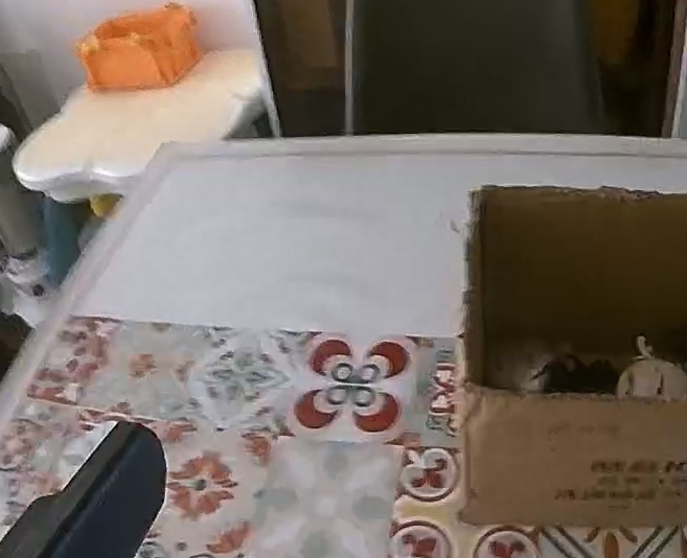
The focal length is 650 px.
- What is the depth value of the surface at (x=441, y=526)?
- 384 millimetres from the camera.
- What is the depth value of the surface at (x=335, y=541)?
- 388 millimetres from the camera.
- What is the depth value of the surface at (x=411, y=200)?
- 633 millimetres from the camera.
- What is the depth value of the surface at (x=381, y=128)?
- 999 millimetres from the camera.
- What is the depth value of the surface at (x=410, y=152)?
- 698 millimetres from the camera.
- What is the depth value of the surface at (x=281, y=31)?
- 1309 millimetres from the camera.
